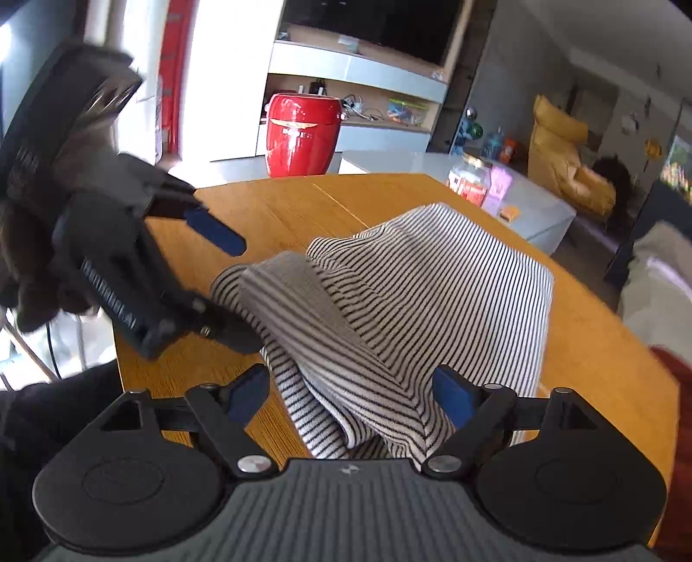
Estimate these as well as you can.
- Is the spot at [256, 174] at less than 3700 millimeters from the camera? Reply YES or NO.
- YES
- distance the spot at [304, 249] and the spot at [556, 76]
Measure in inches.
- 227.0 inches
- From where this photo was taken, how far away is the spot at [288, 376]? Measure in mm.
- 161 millimeters
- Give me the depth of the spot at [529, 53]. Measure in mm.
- 2791 millimeters
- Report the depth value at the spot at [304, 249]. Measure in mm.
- 303 millimeters
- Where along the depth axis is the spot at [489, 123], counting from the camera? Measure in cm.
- 330.7 centimeters
